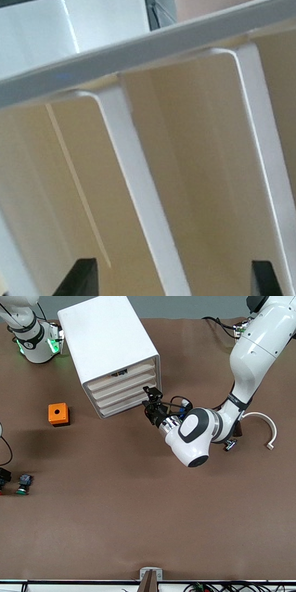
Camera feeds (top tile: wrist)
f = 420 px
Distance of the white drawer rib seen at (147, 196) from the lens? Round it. It's about 19 cm away.
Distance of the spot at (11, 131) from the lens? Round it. It's about 27 cm away.
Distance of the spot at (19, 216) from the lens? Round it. It's about 22 cm away.
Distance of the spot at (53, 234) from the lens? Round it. It's about 29 cm away.
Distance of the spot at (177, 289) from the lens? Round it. It's about 21 cm away.
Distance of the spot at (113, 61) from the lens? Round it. It's about 17 cm away.
